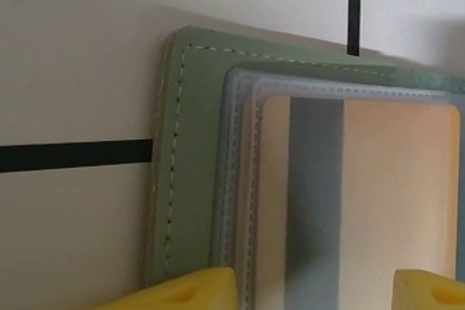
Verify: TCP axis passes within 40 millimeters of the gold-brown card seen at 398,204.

yep

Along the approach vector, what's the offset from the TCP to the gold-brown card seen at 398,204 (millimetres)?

about 23 millimeters

